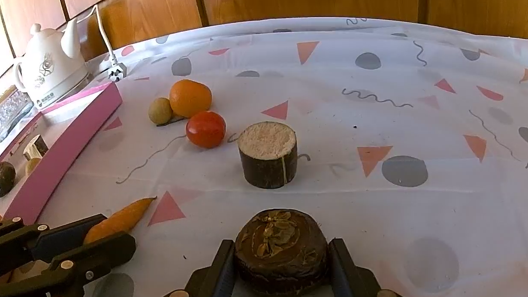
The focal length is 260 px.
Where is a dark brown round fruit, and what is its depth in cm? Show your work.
Position in the image: (281, 256)
Opposite edges: (234, 253), (327, 253)
Size in the image = 327 - 234 = 93 px
Real size ≈ 3.8 cm
Distance = focal length × real size / size in the image = 260 × 3.8 / 93 = 10.6 cm
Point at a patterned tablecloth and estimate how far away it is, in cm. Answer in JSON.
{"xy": [437, 116], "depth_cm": 19.2}
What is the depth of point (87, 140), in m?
0.218
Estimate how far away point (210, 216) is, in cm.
14.4
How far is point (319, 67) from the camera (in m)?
0.273
